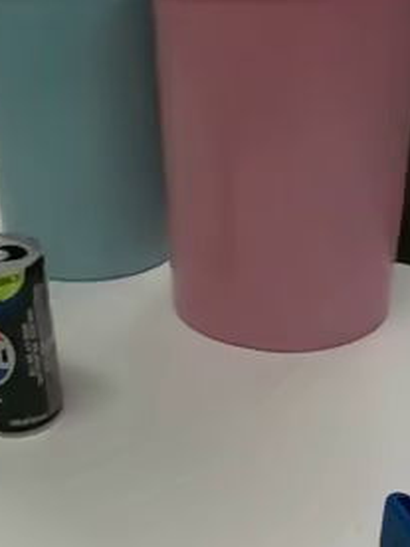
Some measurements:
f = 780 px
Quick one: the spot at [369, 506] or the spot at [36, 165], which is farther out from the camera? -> the spot at [36, 165]
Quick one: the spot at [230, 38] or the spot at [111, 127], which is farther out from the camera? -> the spot at [111, 127]
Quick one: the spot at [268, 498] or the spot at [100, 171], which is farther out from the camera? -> the spot at [100, 171]
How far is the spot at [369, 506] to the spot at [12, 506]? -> about 0.172 m
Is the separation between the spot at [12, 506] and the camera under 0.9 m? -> yes
